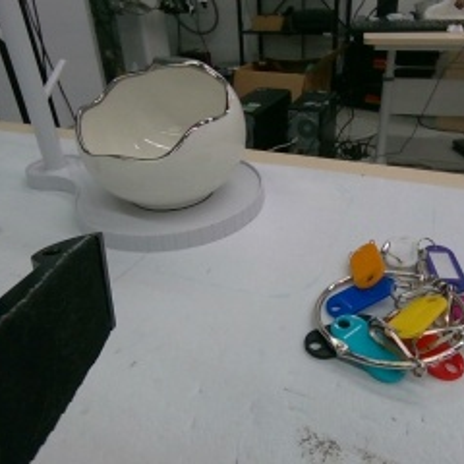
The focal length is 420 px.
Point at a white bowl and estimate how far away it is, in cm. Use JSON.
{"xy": [161, 128], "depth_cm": 38.6}
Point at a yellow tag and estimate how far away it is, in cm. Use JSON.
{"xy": [426, 308], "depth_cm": 23.2}
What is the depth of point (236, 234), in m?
0.34
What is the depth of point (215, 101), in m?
0.35
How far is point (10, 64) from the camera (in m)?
1.21
